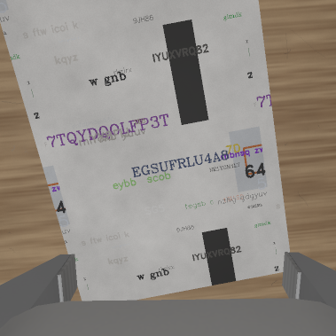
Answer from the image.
Work out how far the spot at pixel (254, 97) is from the camera's viewpoint. I need it in centimeters. Leave out the unit.
Answer: 28.4
how far is the spot at pixel (325, 237) from the spot at pixel (146, 245) in real life
I need it in centimeters. Leave out the unit.
Answer: 17.4
need distance the spot at pixel (124, 110) to the spot at pixel (260, 262)
I need it in centimeters. Leave out the unit.
Answer: 19.3
How far is the spot at pixel (256, 87) from the spot at pixel (66, 94)? I need it in centimeters. Leave out the unit.
Answer: 16.3
So how far away from us is the spot at pixel (124, 110) in this picture? I need it in centimeters. Leave out the unit.
Answer: 28.9
